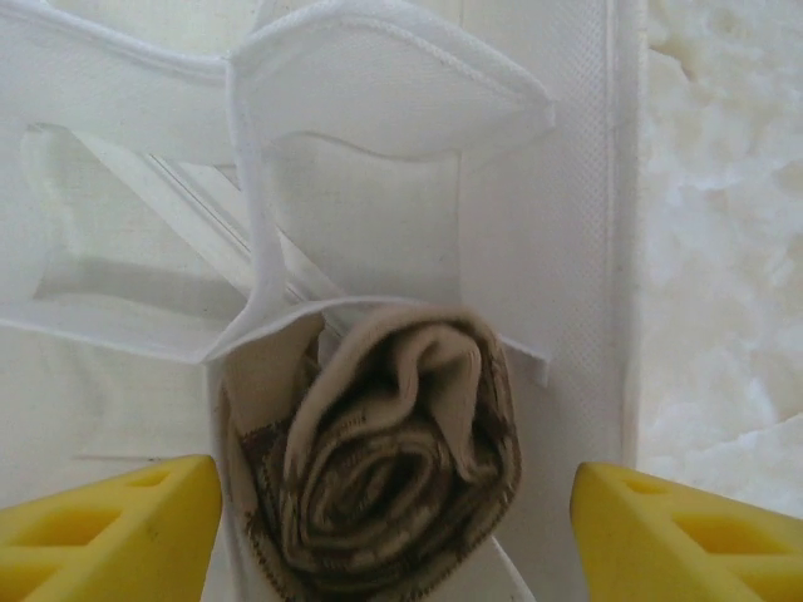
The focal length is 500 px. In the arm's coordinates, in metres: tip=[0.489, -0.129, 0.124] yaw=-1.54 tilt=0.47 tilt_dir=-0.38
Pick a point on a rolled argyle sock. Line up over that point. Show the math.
Rolled argyle sock: pixel (402, 415)
Spot straight below the gripper: (387, 466)
Gap right in the picture ≈ 0.002 m
Gap up in the picture ≈ 0.012 m
Picture right, in the arm's axes = (cos(yaw), sin(yaw)) = (cos(-1.54), sin(-1.54)) = (0.031, -1.000)
Picture up, in the arm's axes = (-sin(yaw), cos(yaw)) = (1.000, 0.031)
Move = gap right × picture right + gap up × picture up = 0.002 × (0.031, -1.000) + 0.012 × (1.000, 0.031) = (0.012, -0.002) m
Goal = tip + move = (0.489, -0.129) + (0.012, -0.002) = (0.501, -0.131) m
Length of the move = √(0.012² + (-0.002)²) = 0.012 m
Lined up before the move (within 0.02 m)? 0.012 < 0.02, so yes
